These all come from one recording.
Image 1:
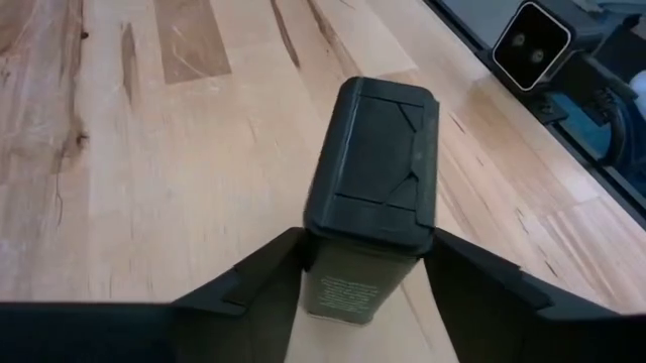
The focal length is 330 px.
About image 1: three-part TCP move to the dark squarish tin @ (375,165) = Right 0 cm; up 3 cm; back 2 cm.
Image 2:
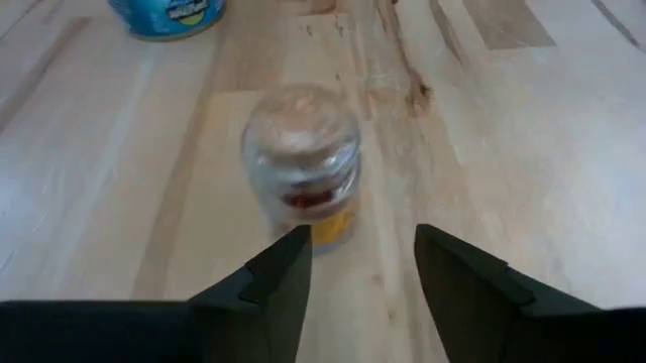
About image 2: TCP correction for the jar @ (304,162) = Left 2 cm; up 3 cm.
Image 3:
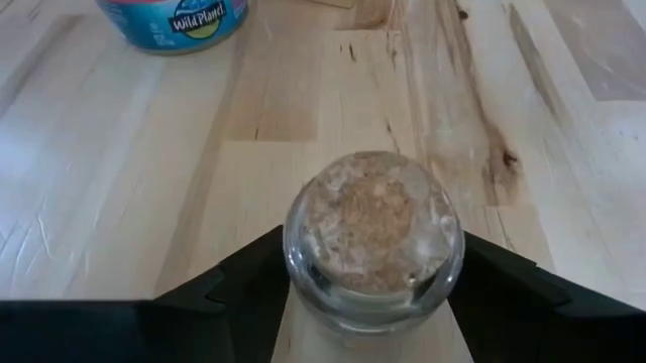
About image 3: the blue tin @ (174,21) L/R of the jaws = Left.
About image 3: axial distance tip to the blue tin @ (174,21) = 9 cm.
